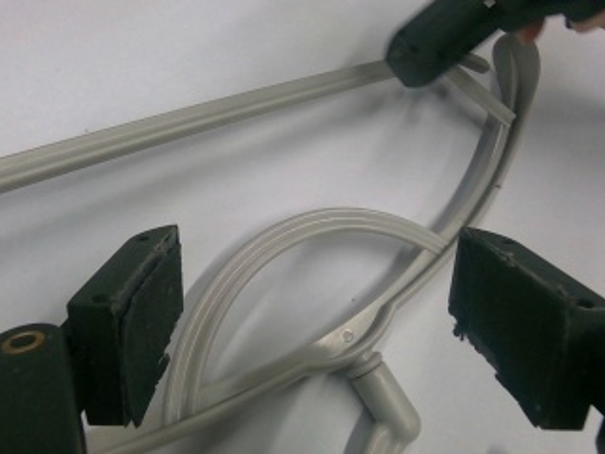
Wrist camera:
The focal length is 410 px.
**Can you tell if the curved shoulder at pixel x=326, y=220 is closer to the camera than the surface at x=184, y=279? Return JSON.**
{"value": false}

